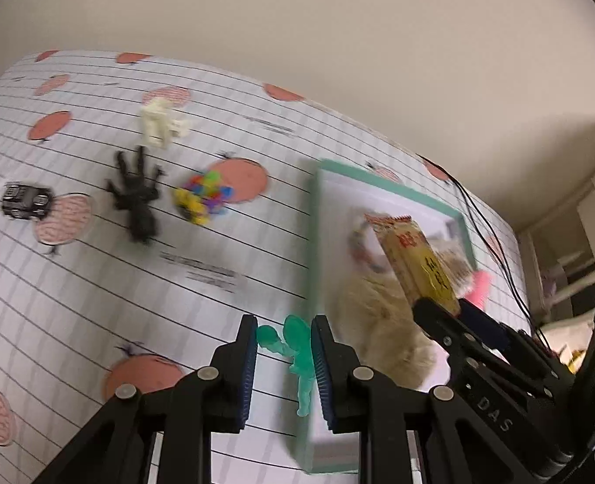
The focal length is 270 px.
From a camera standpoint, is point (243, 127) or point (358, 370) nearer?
point (358, 370)

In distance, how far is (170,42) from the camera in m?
0.345

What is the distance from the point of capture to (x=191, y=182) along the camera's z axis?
8.17 inches

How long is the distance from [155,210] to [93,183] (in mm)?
83

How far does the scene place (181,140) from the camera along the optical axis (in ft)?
0.885

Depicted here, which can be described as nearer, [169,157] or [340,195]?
[169,157]

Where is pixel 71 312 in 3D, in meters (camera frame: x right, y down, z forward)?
(-0.180, 0.055, 0.153)

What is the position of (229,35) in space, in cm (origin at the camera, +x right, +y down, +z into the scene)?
(-11.1, -36.2, 35.4)

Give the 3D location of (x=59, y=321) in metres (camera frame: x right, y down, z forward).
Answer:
(-0.190, 0.062, 0.145)

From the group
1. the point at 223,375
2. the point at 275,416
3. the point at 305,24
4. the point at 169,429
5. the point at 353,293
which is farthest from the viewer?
the point at 305,24

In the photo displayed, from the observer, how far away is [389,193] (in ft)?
1.034

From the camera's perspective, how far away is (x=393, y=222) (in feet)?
0.619

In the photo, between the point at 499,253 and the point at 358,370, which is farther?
the point at 499,253

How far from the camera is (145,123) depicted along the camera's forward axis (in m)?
0.228

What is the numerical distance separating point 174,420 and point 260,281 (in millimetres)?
173

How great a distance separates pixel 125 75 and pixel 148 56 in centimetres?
7.9

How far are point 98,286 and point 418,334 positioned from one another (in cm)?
27.7

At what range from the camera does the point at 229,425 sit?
0.200ft

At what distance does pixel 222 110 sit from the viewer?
1.030 ft

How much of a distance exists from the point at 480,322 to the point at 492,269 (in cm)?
27.5

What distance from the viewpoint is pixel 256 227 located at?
0.248 m

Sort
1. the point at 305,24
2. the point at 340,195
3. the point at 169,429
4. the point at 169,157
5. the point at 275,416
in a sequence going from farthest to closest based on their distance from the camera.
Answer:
the point at 305,24, the point at 340,195, the point at 169,157, the point at 275,416, the point at 169,429

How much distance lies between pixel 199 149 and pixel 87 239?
15.3 cm
